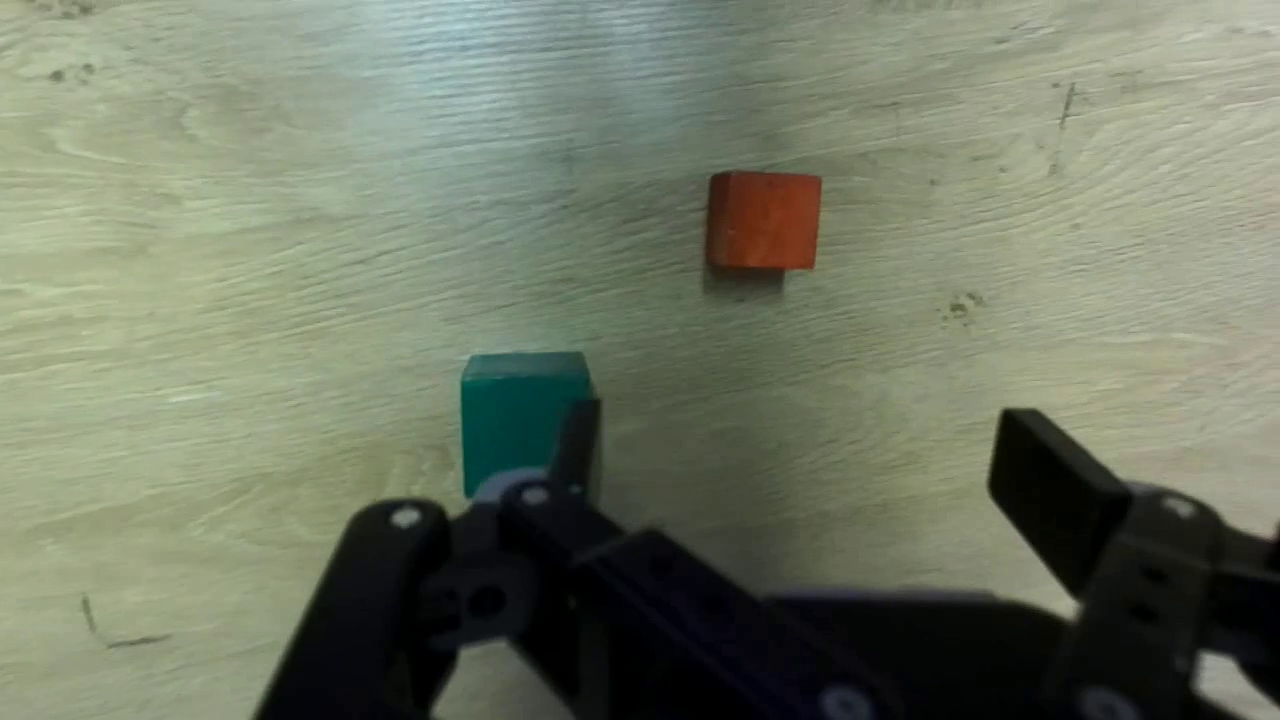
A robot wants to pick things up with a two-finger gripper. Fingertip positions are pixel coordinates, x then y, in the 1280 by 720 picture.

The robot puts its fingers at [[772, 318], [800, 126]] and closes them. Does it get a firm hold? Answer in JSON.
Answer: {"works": true}

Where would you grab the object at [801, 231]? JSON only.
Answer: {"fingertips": [[750, 297], [760, 142]]}

